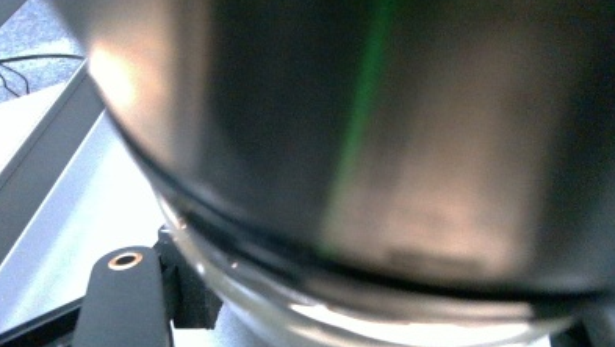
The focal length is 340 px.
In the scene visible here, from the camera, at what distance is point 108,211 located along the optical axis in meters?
0.207

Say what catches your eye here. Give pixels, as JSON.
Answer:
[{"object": "jar", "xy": [385, 180]}]

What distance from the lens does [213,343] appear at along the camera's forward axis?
0.553 feet

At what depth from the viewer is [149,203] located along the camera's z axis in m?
0.209

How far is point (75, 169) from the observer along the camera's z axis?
0.224m

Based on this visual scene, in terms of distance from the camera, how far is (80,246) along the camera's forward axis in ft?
0.643

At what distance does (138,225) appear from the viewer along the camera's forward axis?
0.202m

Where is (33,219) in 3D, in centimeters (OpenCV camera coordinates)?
(-16.7, 2.8, 20.6)

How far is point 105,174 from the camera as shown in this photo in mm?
221

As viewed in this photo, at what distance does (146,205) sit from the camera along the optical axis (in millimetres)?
209
